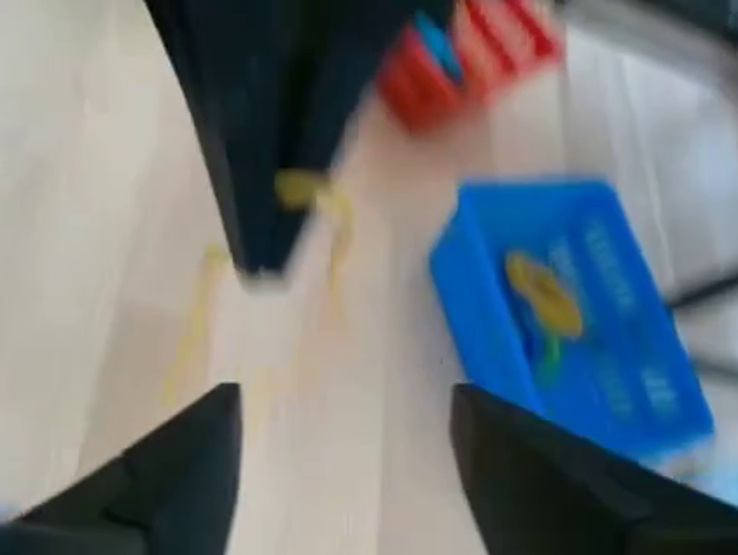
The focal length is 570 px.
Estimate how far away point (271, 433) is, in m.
0.27
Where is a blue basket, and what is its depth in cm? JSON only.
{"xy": [619, 394], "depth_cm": 33.3}
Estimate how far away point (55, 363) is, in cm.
24.9
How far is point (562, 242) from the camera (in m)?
0.36
